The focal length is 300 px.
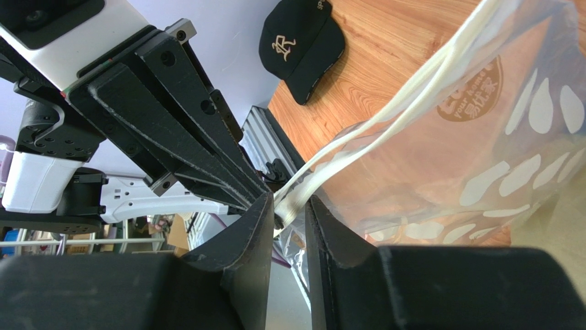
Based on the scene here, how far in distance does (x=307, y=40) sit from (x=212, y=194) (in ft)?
1.512

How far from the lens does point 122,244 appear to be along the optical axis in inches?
151.14

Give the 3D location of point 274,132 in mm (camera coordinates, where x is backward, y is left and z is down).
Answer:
(-722, 36, -76)

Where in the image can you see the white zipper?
(385,117)

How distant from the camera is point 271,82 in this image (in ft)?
2.535

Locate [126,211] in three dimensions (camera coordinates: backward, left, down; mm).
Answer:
(-457, 254, 75)

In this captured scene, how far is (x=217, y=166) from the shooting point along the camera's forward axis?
0.170 metres

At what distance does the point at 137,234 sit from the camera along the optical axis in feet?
12.882

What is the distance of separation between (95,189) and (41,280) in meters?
0.497

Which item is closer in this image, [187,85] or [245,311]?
[245,311]

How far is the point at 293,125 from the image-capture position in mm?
646

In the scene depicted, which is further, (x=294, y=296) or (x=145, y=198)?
(x=294, y=296)

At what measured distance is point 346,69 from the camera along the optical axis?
534mm

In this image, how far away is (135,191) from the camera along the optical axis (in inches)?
18.33

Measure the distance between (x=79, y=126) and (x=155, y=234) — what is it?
4.268 metres

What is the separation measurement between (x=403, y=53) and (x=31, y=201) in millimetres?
542

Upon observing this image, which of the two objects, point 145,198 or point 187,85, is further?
point 145,198

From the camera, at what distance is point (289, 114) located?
26.29 inches
